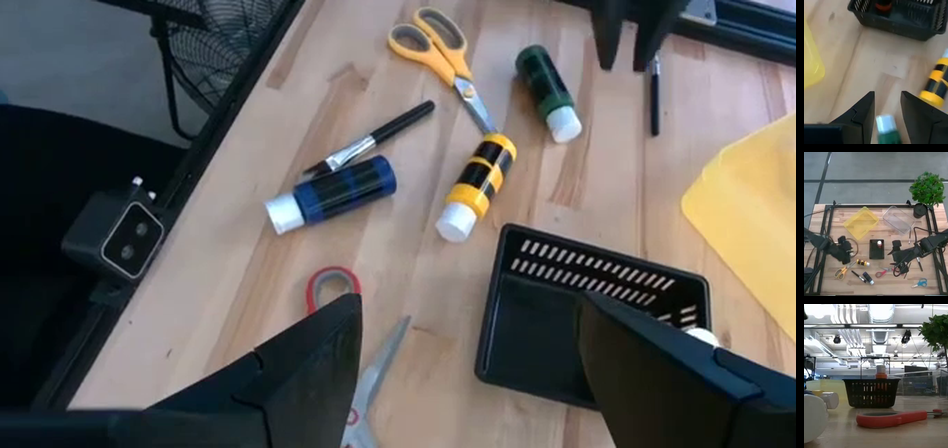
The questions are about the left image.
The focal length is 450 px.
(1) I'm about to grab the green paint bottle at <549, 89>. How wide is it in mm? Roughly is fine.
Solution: 30
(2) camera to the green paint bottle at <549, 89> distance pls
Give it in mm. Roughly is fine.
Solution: 418
